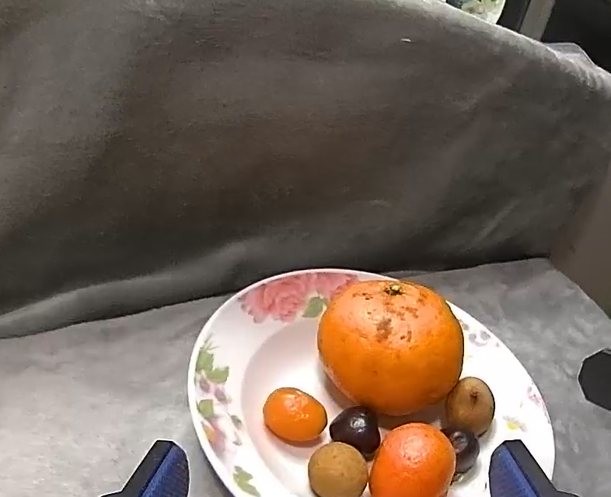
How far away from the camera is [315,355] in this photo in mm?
249

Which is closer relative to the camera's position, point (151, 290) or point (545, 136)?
point (151, 290)

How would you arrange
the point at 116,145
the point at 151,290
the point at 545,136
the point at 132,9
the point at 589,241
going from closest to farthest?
the point at 132,9
the point at 116,145
the point at 151,290
the point at 545,136
the point at 589,241

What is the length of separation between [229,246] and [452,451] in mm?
175

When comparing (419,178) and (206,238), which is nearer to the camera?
(206,238)

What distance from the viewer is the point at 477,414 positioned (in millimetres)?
209

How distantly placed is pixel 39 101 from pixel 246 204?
13.0 centimetres

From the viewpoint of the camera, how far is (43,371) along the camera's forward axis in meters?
0.209

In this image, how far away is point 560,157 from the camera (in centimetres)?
35.8

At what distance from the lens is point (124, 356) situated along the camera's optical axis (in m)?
0.229

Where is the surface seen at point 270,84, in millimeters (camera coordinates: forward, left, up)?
(231, 18, 83)

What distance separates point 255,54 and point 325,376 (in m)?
0.166

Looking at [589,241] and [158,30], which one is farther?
[589,241]

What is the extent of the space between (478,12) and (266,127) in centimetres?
35.4

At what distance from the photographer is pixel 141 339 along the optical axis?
0.791 ft

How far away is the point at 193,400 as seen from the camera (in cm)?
17.9

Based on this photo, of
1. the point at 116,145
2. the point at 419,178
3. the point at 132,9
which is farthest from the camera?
the point at 419,178

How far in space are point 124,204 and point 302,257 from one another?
0.124 meters

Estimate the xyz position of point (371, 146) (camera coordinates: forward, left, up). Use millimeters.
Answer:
(282, -39, 62)

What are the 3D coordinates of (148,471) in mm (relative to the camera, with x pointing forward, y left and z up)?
(96, 37, -49)

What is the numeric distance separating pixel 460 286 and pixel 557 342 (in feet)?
0.284

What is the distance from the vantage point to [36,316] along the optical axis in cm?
23.5

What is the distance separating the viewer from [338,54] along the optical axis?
0.239 metres
